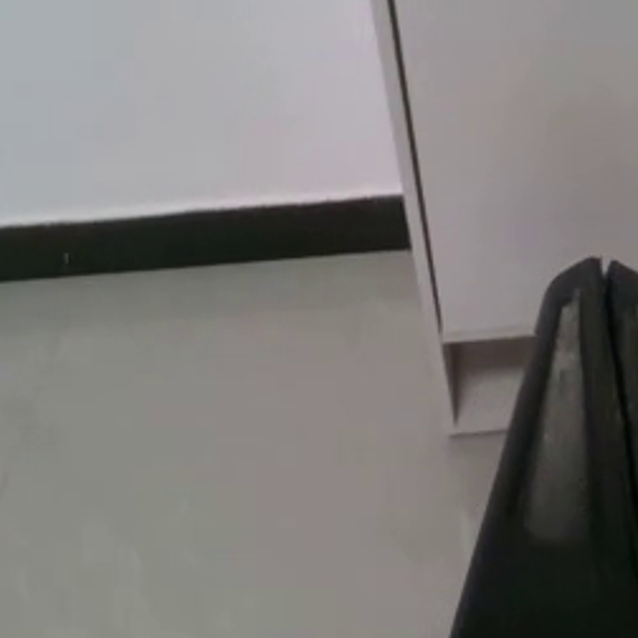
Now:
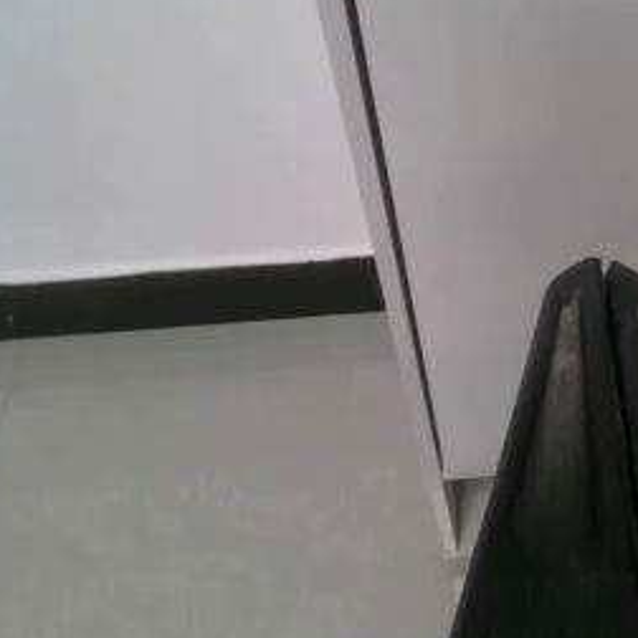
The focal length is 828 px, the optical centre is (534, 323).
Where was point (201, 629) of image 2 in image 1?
[240, 498]
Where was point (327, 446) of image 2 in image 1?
[345, 356]
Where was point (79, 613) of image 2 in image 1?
[135, 489]
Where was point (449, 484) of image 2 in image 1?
[447, 349]
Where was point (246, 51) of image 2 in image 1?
[282, 11]
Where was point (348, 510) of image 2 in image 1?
[363, 404]
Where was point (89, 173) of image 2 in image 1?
[146, 120]
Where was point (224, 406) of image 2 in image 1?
[254, 326]
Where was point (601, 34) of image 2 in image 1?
out of view
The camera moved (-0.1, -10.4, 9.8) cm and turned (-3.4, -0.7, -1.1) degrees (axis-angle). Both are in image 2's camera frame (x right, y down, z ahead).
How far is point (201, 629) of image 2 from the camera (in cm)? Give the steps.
Same point in image 1: (240, 498)
Lens distortion: small
With the camera's turn undone = (240, 498) rotated by (3.4, 0.7, 1.1) degrees = (252, 441)
Parallax in y = 441 - 629 = -188 px
Pixels from centre = 441 - 323 = 118 px
Depth = (focal length * move down - pixels from centre * move ahead) / parallax = (828 * (-10.4) - 118 * 9.8) / (-188) = (-8611.2 - 1156.4) / (-188) = -9767.6 / (-188) = 52.0 cm
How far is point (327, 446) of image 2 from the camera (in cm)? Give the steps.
Same point in image 1: (345, 356)
Lens distortion: small
With the camera's turn undone = (345, 356) rotated by (3.4, 0.7, 1.1) degrees = (356, 303)
Parallax in y = 303 - 446 = -143 px
Pixels from centre = 303 - 323 = -20 px
Depth = (focal length * move down - pixels from centre * move ahead) / parallax = (828 * (-10.4) - (-20) * 9.8) / (-143) = (-8611.2 - (-196)) / (-143) = -8415.2 / (-143) = 58.8 cm
